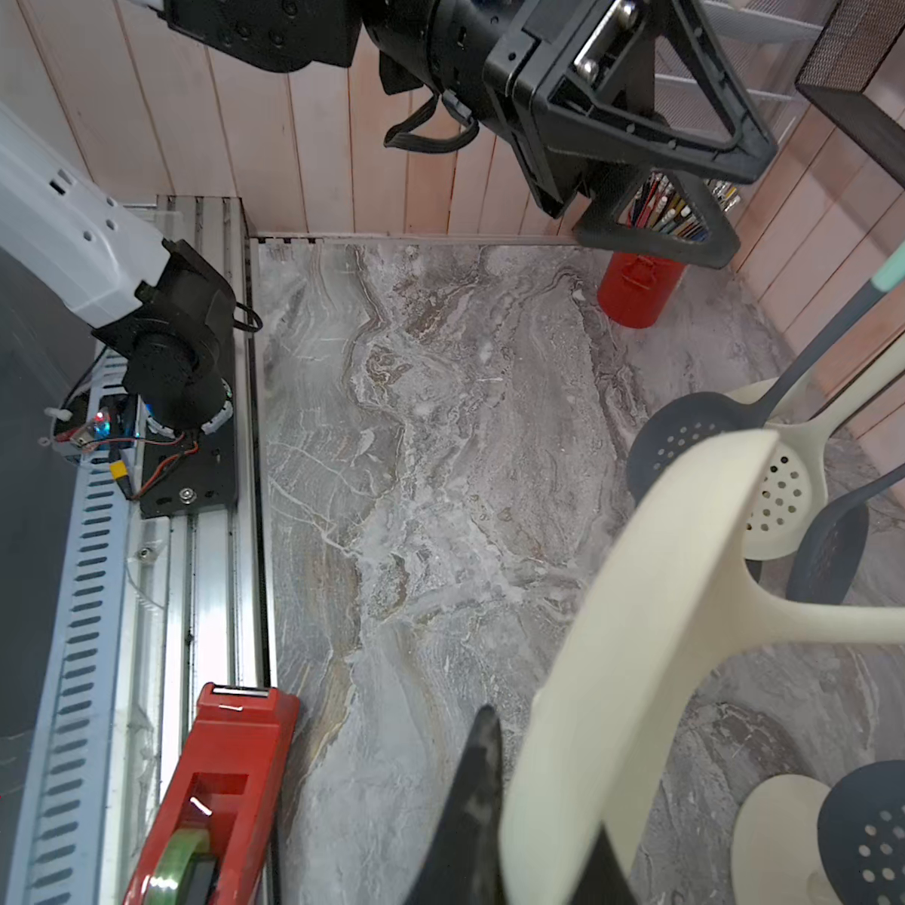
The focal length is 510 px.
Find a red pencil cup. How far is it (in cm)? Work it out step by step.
Location: (630, 296)
Opposite edges: (605, 274), (667, 300)
Size in pixels = √((667 - 605)² + (300 - 274)²) = 67 px
Physical size ≈ 8.6 cm
Distance from the camera = focal length · physical size / size in pixels = 510 · 8.6 / 67 = 65.5 cm
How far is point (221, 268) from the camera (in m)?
0.570
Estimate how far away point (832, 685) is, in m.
0.476
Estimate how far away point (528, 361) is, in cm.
61.1
